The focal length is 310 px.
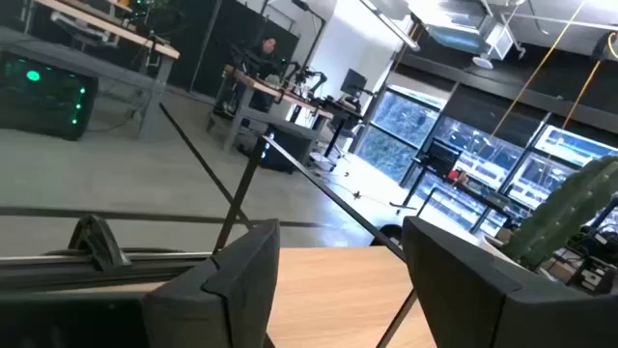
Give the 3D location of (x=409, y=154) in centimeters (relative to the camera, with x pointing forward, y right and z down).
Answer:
(476.7, 149.2, -35.0)

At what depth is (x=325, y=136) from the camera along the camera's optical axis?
4286 mm

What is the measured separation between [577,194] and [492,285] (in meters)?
0.57

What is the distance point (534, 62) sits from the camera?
406.9 cm

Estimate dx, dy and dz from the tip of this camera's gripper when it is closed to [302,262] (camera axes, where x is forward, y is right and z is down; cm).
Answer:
(29.2, -2.2, 9.0)

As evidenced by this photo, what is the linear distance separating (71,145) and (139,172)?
18.56 inches

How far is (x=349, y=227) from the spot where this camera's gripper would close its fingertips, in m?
3.11

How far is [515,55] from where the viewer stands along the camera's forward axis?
4.21 metres

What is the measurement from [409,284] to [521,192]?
4395 mm

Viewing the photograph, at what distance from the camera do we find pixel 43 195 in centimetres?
156.3

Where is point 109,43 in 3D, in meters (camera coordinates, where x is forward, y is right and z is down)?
(2.511, -1.641, -1.079)

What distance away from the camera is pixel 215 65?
3984 millimetres

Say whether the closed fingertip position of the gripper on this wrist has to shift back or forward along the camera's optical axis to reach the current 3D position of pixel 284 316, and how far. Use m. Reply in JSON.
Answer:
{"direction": "forward", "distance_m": 0.186}

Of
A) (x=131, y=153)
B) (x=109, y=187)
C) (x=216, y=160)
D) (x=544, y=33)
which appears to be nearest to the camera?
(x=109, y=187)

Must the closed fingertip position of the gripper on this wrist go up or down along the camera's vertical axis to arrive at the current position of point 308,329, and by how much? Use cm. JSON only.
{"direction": "down", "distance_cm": 12.4}

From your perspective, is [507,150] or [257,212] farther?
[507,150]

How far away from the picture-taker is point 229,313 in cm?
6.1

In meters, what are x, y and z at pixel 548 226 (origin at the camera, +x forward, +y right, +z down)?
(0.509, 0.389, 0.081)

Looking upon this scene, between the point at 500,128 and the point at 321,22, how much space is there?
111.61 inches

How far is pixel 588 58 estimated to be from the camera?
3.77 metres

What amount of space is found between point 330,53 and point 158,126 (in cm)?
257.4

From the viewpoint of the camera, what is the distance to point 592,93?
3.72m

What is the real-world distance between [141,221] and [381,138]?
3979mm

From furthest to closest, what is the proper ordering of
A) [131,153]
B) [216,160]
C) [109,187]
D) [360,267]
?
[216,160] > [131,153] > [109,187] > [360,267]

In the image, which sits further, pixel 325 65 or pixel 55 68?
pixel 325 65

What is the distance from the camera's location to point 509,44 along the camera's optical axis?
4.18 m
